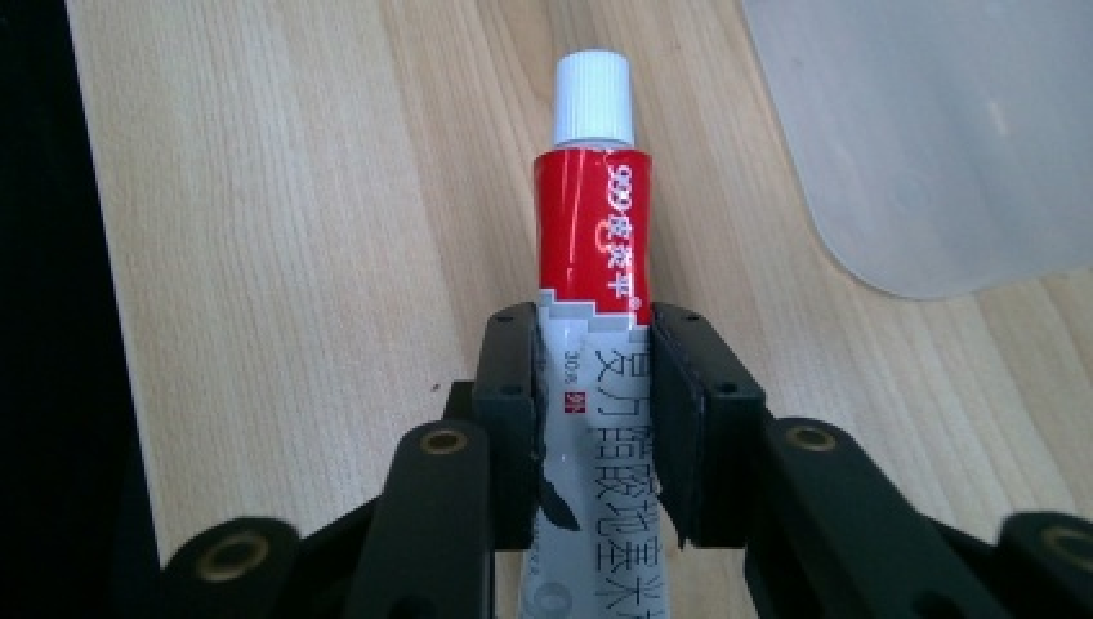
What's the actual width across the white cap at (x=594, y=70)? About 1.3 cm, judging by the image.
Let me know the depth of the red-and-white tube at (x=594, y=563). That's 9.0 cm.
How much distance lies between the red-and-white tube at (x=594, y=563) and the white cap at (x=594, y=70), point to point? Straight line: 8.2 cm.
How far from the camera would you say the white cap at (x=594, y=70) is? I'd say 9.6 cm.
